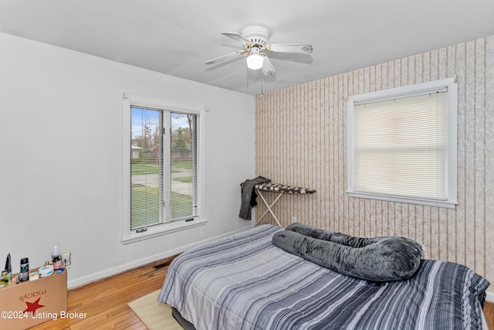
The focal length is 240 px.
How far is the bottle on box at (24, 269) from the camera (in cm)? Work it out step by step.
Edge pixels: (24, 257), (24, 281)
Real size ≈ 19.6 cm
Size in pixels = 281 - 257 = 24 px
Depth = focal length × real size / size in pixels = 240 × 19.6 / 24 = 196.0 cm
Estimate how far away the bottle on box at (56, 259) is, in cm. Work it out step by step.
Edge pixels: (55, 246), (56, 270)
Real size ≈ 22.0 cm
Size in pixels = √((56 - 55)² + (270 - 246)²) = 24 px
Depth = focal length × real size / size in pixels = 240 × 22.0 / 24 = 220.0 cm
